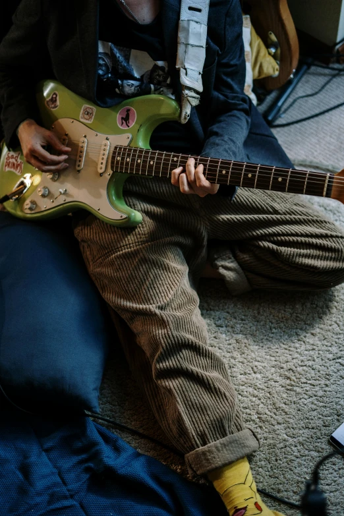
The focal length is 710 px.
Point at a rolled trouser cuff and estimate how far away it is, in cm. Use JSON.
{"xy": [222, 452], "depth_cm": 140.9}
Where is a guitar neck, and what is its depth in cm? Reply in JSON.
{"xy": [224, 171], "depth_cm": 146.3}
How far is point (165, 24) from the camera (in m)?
1.510
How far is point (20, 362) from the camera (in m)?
1.492
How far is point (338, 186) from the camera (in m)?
1.363
